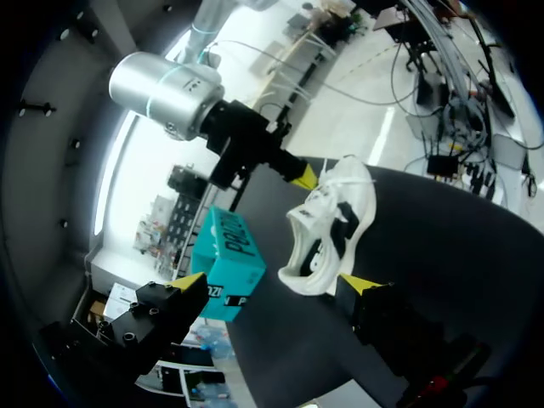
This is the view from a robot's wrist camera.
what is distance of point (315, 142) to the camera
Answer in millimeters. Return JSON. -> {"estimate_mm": 2011}
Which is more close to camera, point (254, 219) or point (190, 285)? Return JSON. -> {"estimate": "point (190, 285)"}
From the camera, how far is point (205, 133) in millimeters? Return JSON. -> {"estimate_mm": 222}
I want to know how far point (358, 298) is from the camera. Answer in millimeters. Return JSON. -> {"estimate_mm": 69}
